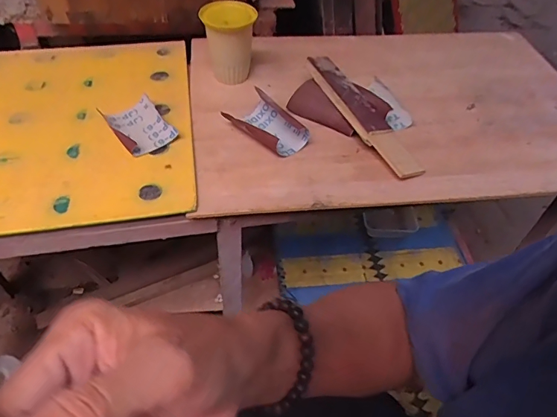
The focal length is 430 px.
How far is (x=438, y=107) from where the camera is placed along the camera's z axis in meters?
0.670

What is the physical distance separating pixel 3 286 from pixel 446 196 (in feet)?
3.285

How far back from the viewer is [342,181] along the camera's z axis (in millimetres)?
535

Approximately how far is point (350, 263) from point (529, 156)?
1.317 ft

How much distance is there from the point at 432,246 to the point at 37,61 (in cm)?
82.4

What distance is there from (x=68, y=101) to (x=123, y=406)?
1.910ft

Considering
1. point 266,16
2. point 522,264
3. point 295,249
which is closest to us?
point 522,264

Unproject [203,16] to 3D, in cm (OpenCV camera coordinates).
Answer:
(-10.3, -26.6, 59.7)

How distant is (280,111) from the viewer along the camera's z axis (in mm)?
575

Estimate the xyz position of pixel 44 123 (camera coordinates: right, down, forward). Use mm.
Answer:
(-320, -117, 591)

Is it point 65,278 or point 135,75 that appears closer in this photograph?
point 135,75

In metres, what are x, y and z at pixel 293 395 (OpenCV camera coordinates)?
(0.010, 0.117, 0.271)

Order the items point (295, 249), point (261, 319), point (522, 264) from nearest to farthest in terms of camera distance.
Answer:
1. point (261, 319)
2. point (522, 264)
3. point (295, 249)

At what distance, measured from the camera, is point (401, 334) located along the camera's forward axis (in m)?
0.345

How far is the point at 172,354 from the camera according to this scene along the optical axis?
0.555 ft

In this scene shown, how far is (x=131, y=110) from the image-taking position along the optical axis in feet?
1.982

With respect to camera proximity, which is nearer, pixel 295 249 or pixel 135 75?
pixel 135 75

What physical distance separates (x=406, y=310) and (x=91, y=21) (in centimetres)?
64.2

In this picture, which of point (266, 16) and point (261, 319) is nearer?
point (261, 319)

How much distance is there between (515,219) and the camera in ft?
3.829

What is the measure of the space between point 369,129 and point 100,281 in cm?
80.9

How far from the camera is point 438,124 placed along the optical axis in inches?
25.10

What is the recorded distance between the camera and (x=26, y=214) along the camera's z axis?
48.1cm
